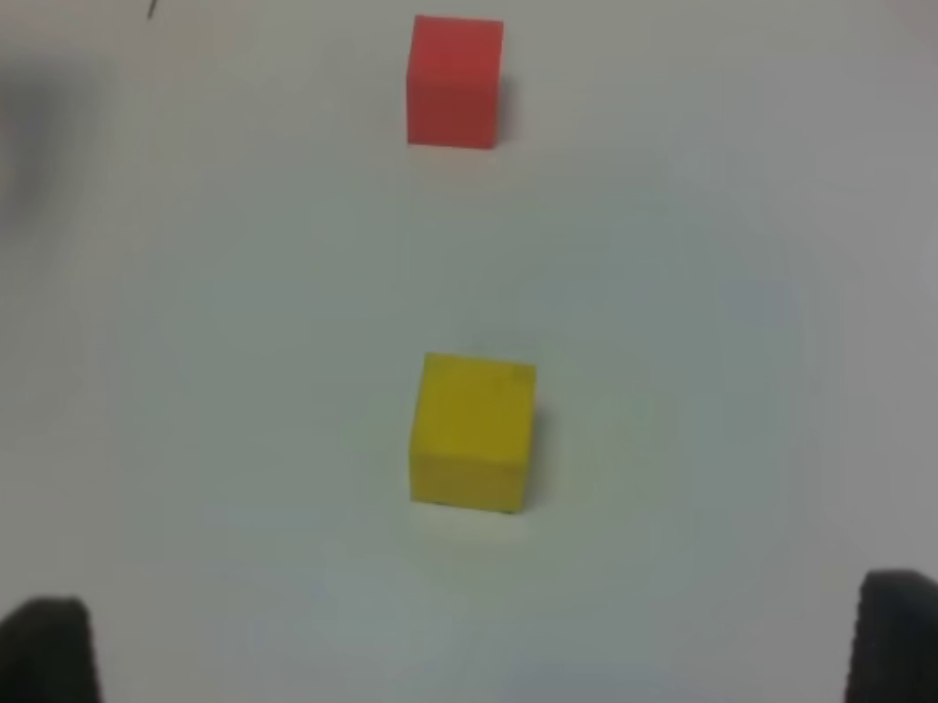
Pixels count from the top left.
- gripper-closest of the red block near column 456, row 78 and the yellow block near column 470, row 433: The yellow block.
